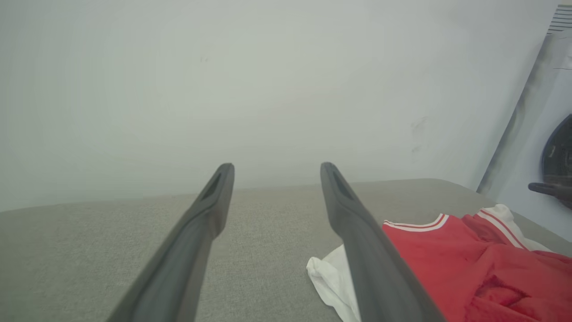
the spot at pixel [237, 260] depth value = 28 centimetres.
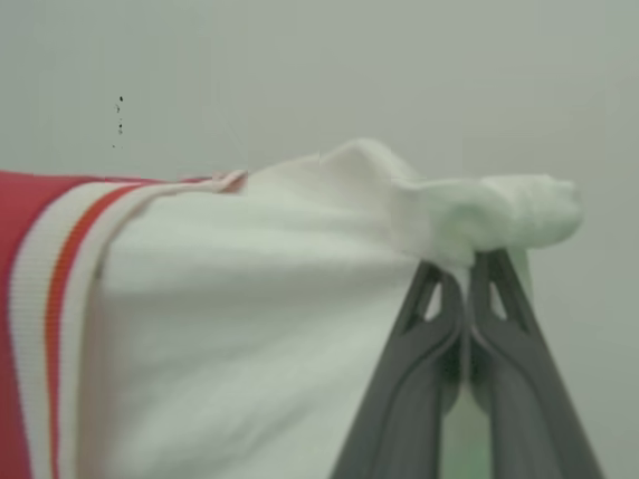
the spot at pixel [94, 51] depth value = 55 centimetres.
